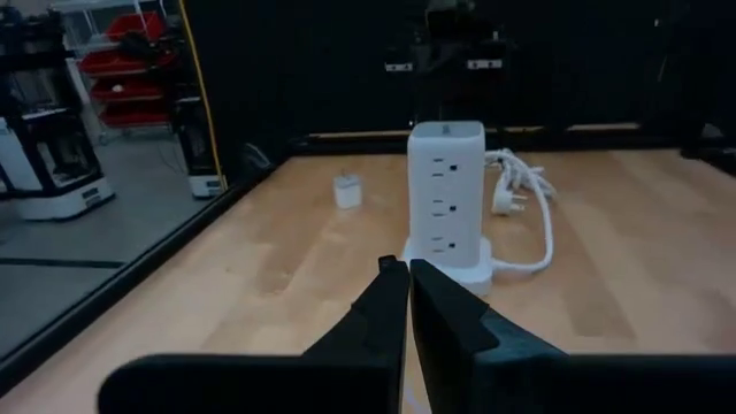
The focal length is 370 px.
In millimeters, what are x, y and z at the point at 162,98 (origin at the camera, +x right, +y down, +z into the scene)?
(-1532, -829, 2723)

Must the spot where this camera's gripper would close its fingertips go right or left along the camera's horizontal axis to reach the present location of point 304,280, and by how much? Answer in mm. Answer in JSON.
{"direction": "left", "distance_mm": 81}

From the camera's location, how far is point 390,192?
23.28 inches

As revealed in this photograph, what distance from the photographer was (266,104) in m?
1.421

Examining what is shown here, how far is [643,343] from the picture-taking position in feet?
0.942

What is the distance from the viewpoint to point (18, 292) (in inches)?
76.97

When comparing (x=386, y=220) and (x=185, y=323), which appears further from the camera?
(x=386, y=220)

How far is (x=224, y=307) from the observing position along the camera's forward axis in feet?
1.210

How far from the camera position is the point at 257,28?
1309 mm

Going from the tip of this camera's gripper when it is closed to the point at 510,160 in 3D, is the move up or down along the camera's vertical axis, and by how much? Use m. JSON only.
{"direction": "up", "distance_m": 0.094}

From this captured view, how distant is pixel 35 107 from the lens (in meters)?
2.592

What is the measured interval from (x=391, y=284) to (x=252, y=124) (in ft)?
4.959

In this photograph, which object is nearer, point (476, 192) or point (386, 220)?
point (476, 192)

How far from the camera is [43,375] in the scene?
12.04 inches

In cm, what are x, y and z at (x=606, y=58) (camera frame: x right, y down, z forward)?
(65.3, -42.2, 101.9)

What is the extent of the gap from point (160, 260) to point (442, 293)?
45.2 centimetres

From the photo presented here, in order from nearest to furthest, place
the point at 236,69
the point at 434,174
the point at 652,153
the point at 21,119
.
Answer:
1. the point at 434,174
2. the point at 652,153
3. the point at 236,69
4. the point at 21,119

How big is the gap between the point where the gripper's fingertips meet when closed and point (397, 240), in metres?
0.349

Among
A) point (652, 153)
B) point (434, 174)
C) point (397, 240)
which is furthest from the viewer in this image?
point (652, 153)

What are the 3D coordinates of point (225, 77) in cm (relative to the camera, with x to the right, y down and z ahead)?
(-55.5, -51.1, 142.2)

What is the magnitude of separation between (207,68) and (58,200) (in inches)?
85.13

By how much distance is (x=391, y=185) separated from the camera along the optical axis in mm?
616

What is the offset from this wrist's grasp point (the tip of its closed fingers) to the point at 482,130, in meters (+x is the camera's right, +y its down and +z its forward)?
(0.085, -0.087, 0.205)

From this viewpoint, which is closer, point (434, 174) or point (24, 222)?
point (434, 174)

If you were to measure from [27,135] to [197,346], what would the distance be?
3.192 metres

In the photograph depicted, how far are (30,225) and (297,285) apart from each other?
11.108 ft

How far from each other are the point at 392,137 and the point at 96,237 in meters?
2.553
